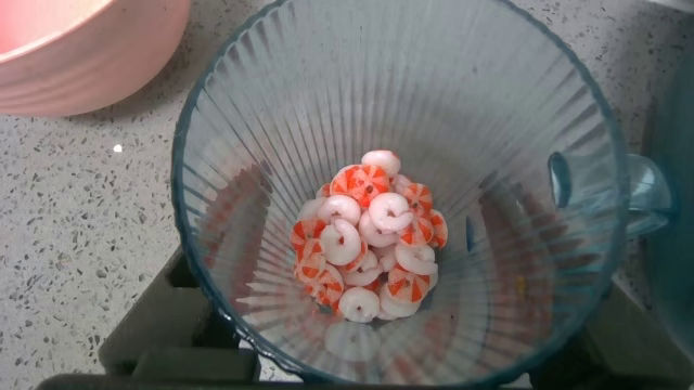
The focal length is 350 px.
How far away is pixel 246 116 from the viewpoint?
10.2 centimetres

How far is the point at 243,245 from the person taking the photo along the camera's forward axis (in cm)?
9.6

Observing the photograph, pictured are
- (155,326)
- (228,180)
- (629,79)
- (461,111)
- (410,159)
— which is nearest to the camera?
(155,326)

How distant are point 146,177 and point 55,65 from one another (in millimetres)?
66

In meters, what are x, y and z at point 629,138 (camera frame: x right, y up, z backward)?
(0.152, 0.032, -0.186)

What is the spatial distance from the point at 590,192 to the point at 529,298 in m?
0.030

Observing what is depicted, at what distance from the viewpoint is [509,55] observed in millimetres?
98

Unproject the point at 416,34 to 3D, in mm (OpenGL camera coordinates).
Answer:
(22, 51, -108)

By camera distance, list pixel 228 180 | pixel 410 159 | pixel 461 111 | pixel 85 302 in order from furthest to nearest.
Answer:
pixel 85 302
pixel 410 159
pixel 461 111
pixel 228 180

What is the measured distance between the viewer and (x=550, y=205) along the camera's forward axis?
9.5 cm

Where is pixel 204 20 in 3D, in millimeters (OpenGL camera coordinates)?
(-86, 110, -215)

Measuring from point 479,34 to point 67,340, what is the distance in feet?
0.672

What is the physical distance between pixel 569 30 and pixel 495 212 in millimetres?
166

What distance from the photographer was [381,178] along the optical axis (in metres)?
0.128

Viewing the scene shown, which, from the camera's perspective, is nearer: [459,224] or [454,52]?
[454,52]

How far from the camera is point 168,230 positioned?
0.564 ft

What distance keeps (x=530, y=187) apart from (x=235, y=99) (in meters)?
0.088

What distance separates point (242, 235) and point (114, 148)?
135 mm

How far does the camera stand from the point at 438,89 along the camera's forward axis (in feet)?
0.386

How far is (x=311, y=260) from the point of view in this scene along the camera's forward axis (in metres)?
0.126

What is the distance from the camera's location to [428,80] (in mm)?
117

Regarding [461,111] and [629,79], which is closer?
[461,111]

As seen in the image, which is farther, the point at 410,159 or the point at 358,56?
the point at 410,159
